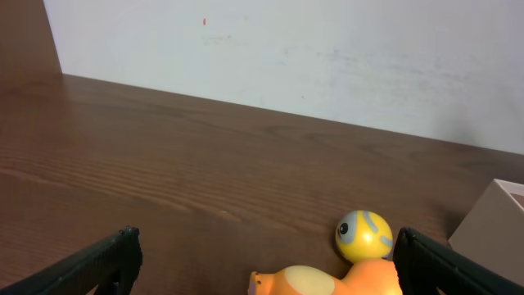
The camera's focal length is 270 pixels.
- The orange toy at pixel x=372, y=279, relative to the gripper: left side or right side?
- Right
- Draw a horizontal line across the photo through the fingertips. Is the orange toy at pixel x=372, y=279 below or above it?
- Below
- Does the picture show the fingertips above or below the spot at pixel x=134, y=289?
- Above
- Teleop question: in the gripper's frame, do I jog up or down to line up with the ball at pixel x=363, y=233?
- Down
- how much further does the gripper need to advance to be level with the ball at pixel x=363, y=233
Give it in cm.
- Roughly 13.0 cm
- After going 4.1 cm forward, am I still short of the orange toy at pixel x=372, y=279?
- Yes
